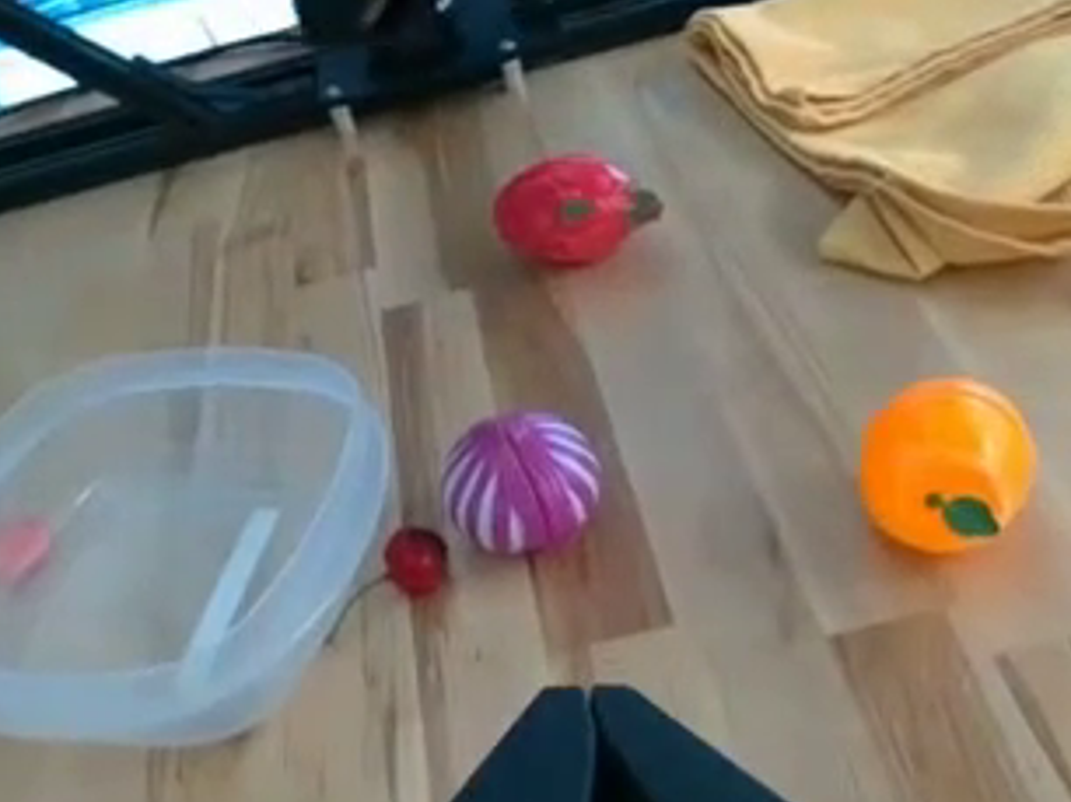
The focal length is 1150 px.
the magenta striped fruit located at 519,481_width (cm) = 5
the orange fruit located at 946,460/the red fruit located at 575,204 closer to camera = orange fruit
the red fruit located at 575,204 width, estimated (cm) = 6
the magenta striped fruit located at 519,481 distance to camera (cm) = 40
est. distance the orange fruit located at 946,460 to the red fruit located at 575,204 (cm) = 23
